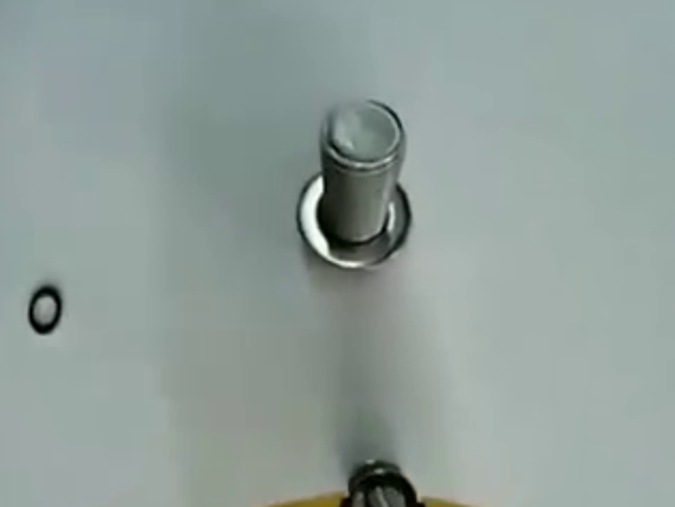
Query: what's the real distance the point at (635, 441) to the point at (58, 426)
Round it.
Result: About 0.22 m
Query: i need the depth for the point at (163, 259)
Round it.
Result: About 0.16 m
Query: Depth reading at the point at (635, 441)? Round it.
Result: About 0.14 m
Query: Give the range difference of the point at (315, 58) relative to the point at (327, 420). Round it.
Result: About 0.04 m
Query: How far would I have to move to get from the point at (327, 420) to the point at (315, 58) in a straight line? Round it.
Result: About 0.14 m
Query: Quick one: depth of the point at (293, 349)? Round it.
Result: About 0.15 m
